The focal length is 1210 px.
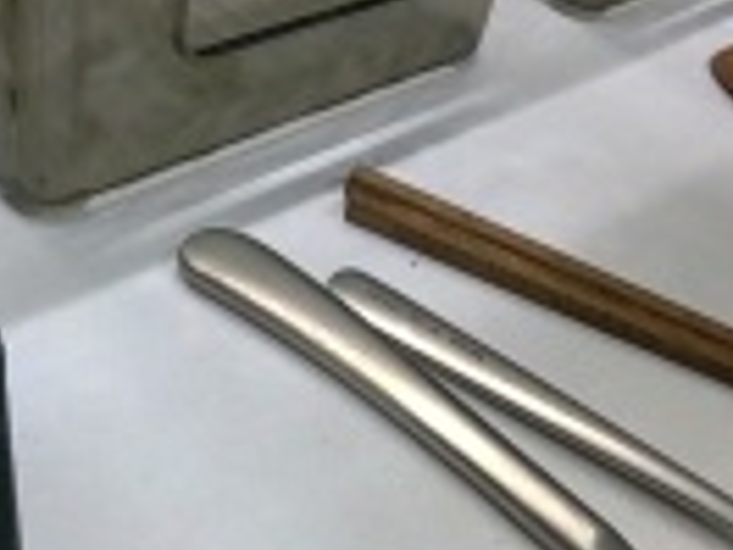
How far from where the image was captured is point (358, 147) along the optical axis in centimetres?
30.3

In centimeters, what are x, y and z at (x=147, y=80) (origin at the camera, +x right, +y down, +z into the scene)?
(-4.6, -4.1, 25.5)

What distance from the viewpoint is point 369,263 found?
0.273 meters

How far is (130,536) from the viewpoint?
207mm

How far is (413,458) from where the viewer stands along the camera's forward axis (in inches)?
9.17

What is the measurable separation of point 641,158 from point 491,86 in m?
0.046

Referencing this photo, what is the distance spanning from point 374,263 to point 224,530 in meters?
0.082

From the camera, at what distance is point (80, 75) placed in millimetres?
241

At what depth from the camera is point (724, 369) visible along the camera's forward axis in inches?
10.45

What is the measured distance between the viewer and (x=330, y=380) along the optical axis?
0.243 meters

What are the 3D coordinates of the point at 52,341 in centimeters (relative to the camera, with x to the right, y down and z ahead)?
(-6.2, 1.3, 23.7)

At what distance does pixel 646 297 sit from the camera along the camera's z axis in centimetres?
27.4

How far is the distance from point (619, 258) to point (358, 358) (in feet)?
0.268

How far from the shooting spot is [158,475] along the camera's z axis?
218mm

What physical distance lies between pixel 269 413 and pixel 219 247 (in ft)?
0.140

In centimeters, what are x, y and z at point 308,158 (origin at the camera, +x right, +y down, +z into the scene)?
(-1.4, -2.8, 29.6)
